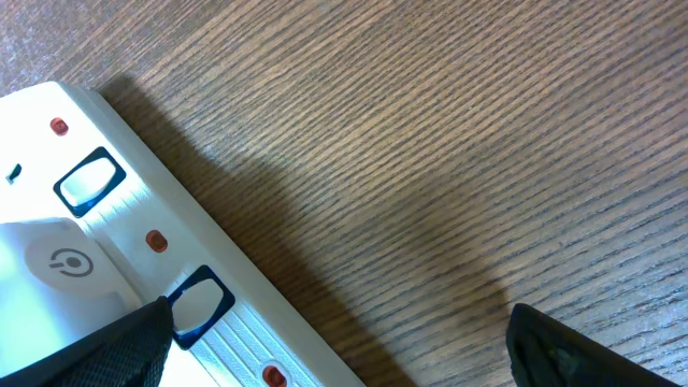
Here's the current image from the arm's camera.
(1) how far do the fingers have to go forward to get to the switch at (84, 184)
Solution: 3.2 centimetres
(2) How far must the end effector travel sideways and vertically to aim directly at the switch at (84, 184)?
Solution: 8.4 centimetres to the left; 2.6 centimetres up
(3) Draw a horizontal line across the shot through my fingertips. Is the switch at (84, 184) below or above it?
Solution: above
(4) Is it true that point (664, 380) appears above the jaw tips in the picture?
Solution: no
